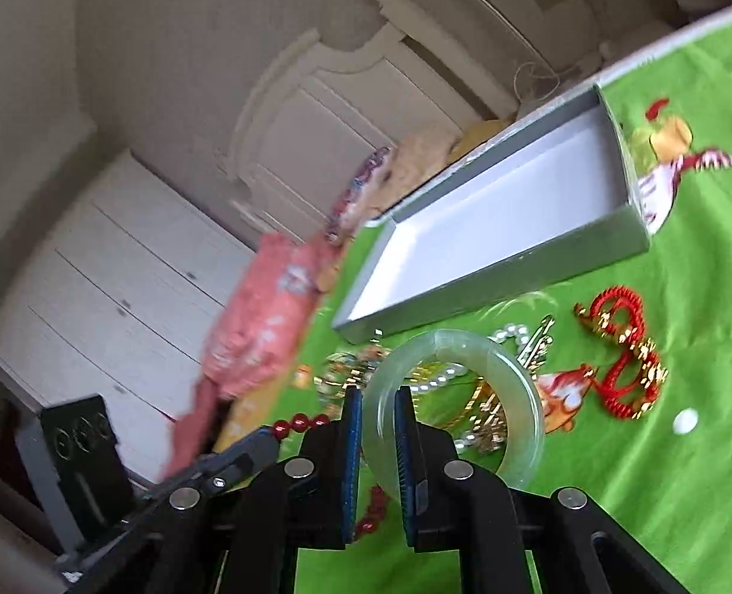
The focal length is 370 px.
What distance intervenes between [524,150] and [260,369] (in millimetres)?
1133

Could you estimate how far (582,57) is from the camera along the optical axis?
0.676 metres

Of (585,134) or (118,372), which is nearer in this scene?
(585,134)

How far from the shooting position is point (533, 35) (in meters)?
0.723

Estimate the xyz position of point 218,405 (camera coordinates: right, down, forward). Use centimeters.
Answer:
(-61.2, 44.2, 138.5)

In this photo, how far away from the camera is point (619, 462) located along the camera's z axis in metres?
0.103

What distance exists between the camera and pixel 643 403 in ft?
0.352

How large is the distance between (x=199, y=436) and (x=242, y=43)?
153.0 centimetres

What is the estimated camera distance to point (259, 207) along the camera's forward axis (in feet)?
6.400

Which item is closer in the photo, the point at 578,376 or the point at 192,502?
the point at 192,502

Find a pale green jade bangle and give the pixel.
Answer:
(515, 390)

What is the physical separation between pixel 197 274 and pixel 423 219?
2187mm

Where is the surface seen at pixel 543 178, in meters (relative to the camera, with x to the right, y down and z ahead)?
(0.144, -0.099, 0.264)

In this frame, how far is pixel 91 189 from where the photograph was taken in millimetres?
1947

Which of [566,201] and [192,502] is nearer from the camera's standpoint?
[192,502]

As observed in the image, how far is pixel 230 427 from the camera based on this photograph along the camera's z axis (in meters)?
1.317

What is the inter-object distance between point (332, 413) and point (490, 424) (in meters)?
0.158

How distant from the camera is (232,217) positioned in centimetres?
223.7
